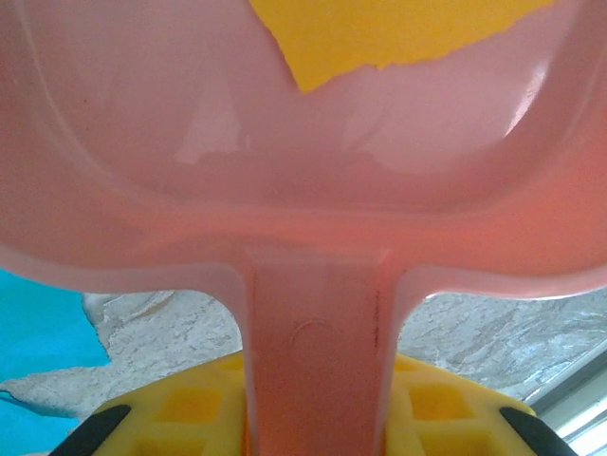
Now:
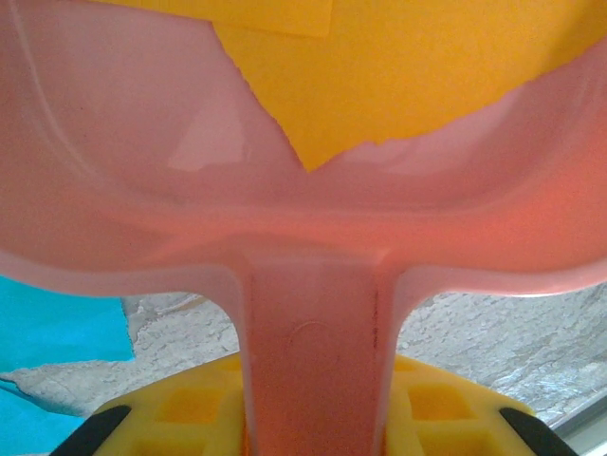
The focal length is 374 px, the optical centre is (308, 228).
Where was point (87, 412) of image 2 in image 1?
[80, 413]
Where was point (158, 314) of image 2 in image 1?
[124, 322]
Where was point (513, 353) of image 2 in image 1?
[475, 332]
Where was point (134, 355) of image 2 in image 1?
[109, 360]
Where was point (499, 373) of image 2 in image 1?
[464, 352]
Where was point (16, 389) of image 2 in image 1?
[10, 397]
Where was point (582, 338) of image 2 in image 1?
[542, 312]
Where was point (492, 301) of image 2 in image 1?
hidden
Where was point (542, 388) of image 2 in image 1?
[511, 362]
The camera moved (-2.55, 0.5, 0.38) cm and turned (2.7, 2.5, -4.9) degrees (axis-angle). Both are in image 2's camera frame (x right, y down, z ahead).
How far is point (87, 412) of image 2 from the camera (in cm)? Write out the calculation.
Same point in image 1: (80, 413)
Lens distortion: small
With the camera's turn undone = (80, 413) rotated by (-2.7, -2.5, 4.9) degrees = (34, 419)
Shift in x = 34 - 87 = -53 px
Pixels from centre = 34 - 308 = -274 px
Depth = (focal length · move right - pixels from centre · move ahead) / shift = (374 · (-2.55) - (-274) · 0.38) / (-53) = (-953.7 - (-104.12)) / (-53) = -849.58 / (-53) = 16.0 cm
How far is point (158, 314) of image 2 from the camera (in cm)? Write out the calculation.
Same point in image 1: (124, 322)
Lens distortion: small
With the camera's turn undone = (124, 322) rotated by (-2.7, -2.5, 4.9) degrees = (92, 326)
Shift in x = 92 - 158 = -66 px
Pixels from centre = 92 - 308 = -216 px
Depth = (focal length · move right - pixels from centre · move ahead) / shift = (374 · (-2.55) - (-216) · 0.38) / (-66) = (-953.7 - (-82.08)) / (-66) = -871.62 / (-66) = 13.2 cm
